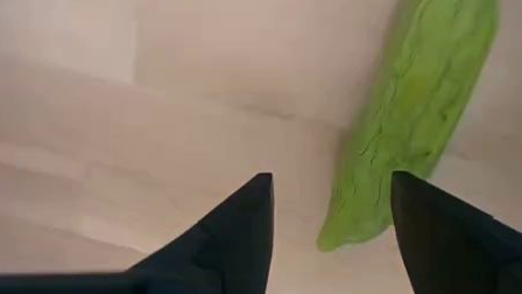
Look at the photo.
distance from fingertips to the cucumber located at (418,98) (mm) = 60
